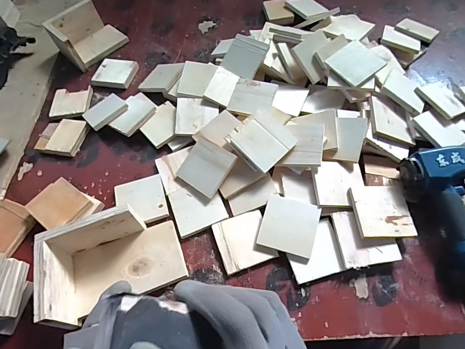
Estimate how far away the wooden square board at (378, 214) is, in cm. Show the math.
Edge pixels: (349, 188), (417, 235)
Actual span ≈ 13.9 cm
Span in the image = sqrt((417 - 349)^2 + (235 - 188)^2) = 83 px
Focal length ≈ 300 px
Depth = focal length * actual span / span in the image = 300 * 13.9 / 83 = 50.2 cm
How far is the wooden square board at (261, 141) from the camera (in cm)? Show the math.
Edge pixels: (243, 120), (281, 158)
Actual span ≈ 9.9 cm
Span in the image = sqrt((281 - 243)^2 + (158 - 120)^2) = 54 px
Depth = focal length * actual span / span in the image = 300 * 9.9 / 54 = 55.0 cm
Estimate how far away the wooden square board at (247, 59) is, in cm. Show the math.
Edge pixels: (254, 39), (235, 74)
Actual span ≈ 9.2 cm
Span in the image = sqrt((254 - 235)^2 + (74 - 39)^2) = 40 px
Depth = focal length * actual span / span in the image = 300 * 9.2 / 40 = 69.0 cm
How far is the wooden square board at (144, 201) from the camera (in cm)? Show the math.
Edge pixels: (116, 205), (164, 192)
Actual span ≈ 9.4 cm
Span in the image = sqrt((164 - 116)^2 + (205 - 192)^2) = 50 px
Depth = focal length * actual span / span in the image = 300 * 9.4 / 50 = 56.4 cm
